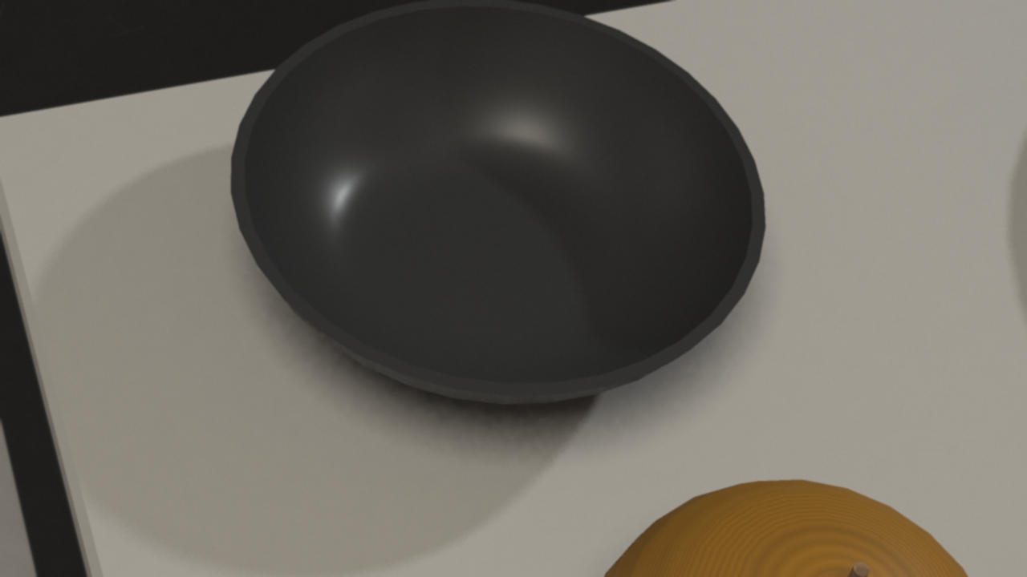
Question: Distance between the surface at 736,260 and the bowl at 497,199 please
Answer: Measured point to point, the surface at 736,260 and the bowl at 497,199 are 6.5 cm apart.

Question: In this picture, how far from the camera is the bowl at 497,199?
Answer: The bowl at 497,199 lies at roughly 38.4 cm from the camera.

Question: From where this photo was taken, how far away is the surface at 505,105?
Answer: The distance between the lens and the surface at 505,105 is 39.4 cm.

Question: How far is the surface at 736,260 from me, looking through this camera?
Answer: The camera sees the surface at 736,260 at a depth of 34.9 cm.

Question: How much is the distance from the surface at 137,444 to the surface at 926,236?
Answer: The surface at 137,444 and the surface at 926,236 are 19.9 cm apart.

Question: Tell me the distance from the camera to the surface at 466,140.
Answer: The z-distance from the camera to the surface at 466,140 is 39.2 cm.

